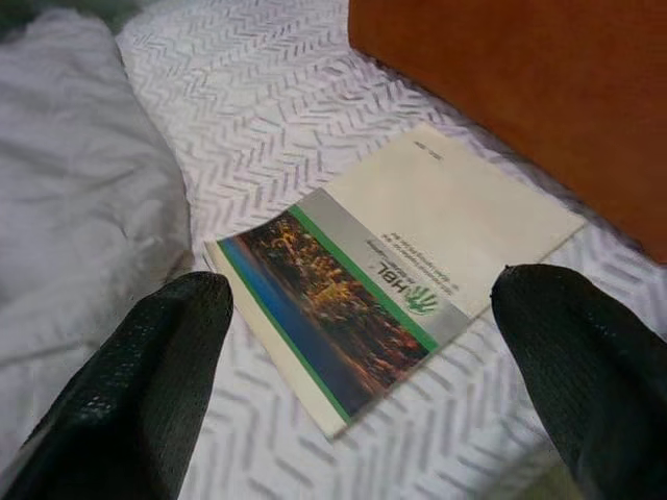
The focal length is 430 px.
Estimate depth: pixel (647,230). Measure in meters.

0.295

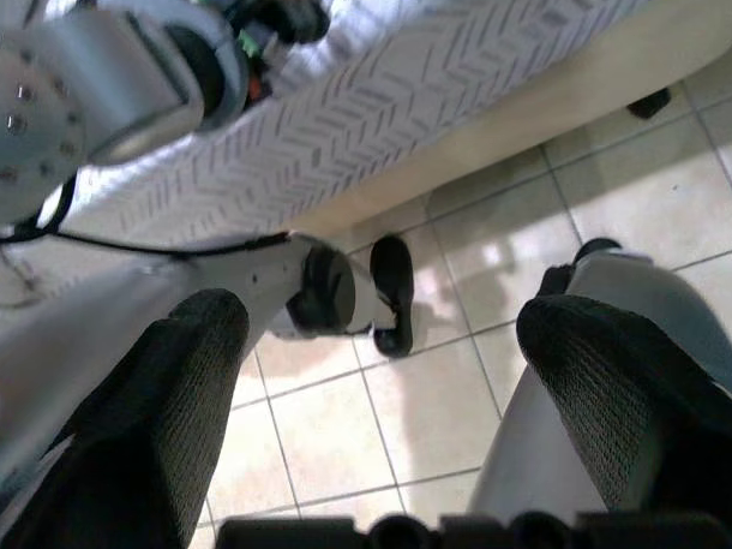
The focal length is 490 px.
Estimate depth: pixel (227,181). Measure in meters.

0.401

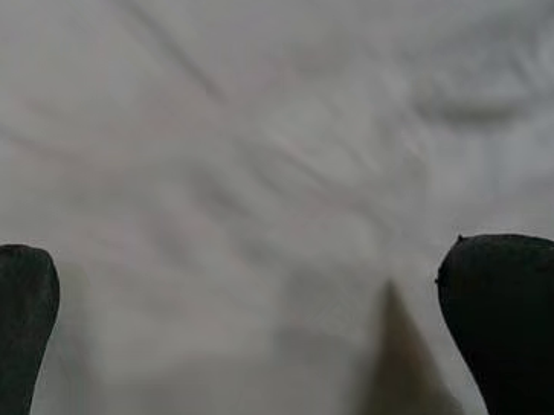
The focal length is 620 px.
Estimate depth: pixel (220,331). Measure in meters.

0.112

